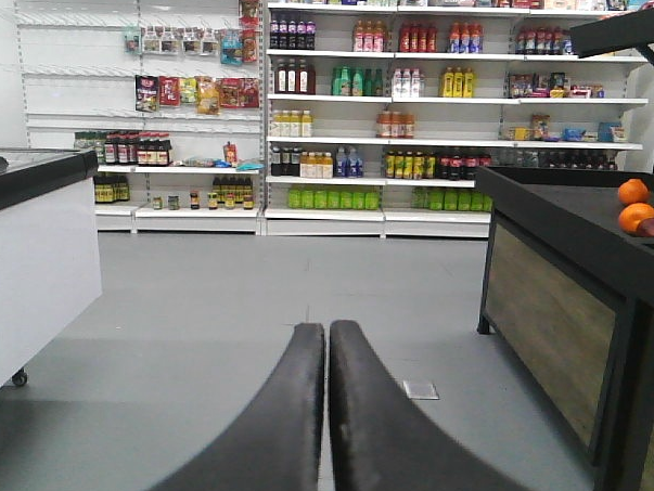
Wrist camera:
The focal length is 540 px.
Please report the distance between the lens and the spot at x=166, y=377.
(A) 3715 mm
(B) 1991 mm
B
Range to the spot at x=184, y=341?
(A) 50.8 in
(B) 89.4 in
B
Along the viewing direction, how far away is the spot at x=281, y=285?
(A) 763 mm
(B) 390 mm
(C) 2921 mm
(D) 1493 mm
C
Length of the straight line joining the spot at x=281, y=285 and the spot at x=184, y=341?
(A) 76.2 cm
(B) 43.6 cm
A
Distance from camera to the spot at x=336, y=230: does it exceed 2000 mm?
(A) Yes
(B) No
A
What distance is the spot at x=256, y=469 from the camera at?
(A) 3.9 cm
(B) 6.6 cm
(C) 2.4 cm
B
